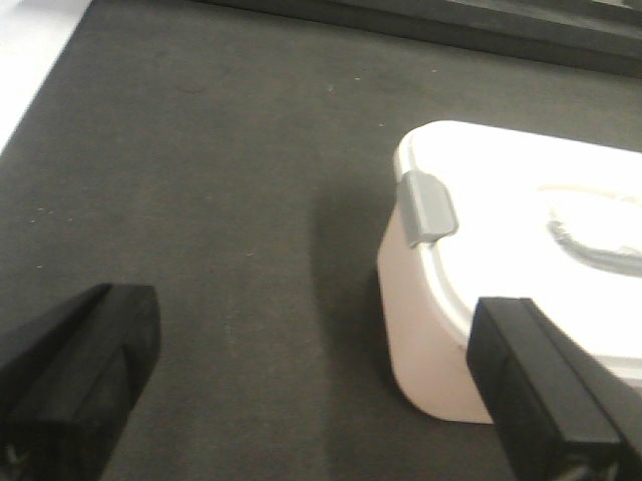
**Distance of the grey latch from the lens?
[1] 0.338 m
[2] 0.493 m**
1

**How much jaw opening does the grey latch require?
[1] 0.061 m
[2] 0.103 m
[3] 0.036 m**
3

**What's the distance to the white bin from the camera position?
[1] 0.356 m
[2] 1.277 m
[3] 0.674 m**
1

